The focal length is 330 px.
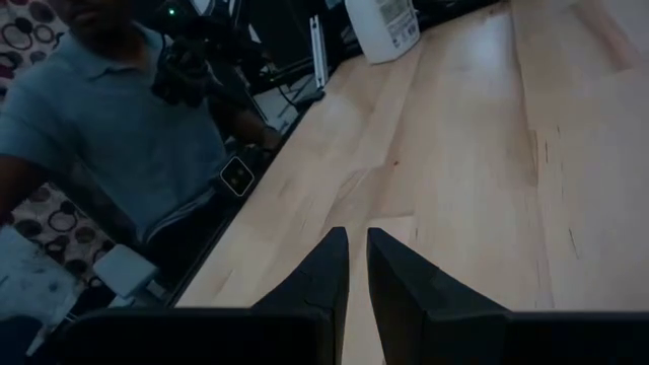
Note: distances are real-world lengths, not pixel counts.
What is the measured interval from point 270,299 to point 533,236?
21.3 centimetres

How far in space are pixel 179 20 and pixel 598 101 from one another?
2.417ft

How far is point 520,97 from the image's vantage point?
13.14 inches

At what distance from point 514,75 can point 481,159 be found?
0.146 metres

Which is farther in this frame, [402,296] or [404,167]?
[404,167]

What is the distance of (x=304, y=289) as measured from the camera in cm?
6.5

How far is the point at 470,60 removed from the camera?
17.72 inches

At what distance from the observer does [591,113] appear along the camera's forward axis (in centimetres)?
27.2

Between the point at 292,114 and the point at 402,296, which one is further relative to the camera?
the point at 292,114

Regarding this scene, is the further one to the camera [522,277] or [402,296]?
[522,277]

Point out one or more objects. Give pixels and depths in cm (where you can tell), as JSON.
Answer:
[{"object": "narrow slit", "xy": [357, 238], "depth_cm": 29.2}, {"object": "grey shirt", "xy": [113, 122]}]

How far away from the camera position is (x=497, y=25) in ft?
1.610

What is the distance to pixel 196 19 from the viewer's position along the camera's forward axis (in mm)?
711

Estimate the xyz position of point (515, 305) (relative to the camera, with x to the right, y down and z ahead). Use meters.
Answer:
(0.109, 0.070, 0.189)

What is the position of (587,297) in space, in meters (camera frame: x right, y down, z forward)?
(0.140, 0.061, 0.176)

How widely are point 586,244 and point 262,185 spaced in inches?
14.38

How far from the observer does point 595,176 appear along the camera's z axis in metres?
0.227

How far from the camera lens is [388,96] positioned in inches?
18.98
